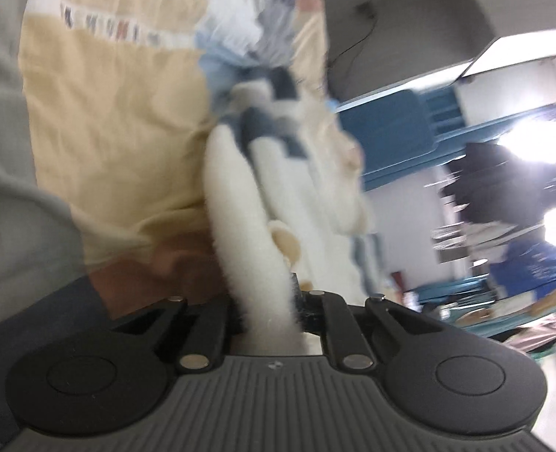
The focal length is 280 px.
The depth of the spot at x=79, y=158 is 0.142 m.
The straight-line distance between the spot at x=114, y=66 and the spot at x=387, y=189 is 2.238 m.
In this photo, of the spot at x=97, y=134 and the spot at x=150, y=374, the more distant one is the spot at x=97, y=134.
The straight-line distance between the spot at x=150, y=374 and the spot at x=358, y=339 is 0.055 m.
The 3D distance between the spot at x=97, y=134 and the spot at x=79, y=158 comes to 0.027 m.
